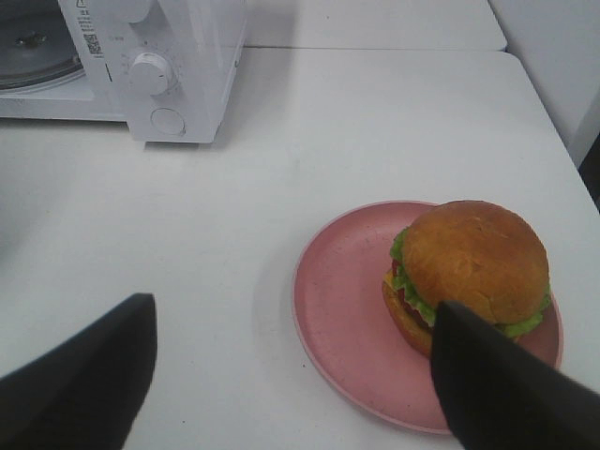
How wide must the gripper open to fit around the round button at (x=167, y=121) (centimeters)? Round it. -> 3 cm
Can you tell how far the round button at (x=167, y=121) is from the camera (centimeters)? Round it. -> 49 cm
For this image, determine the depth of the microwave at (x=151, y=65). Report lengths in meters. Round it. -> 0.44 m
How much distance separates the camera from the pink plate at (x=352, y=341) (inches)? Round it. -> 14 in
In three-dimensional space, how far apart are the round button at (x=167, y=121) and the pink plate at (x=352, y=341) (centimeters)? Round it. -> 30 cm
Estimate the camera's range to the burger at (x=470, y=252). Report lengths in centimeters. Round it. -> 30 cm
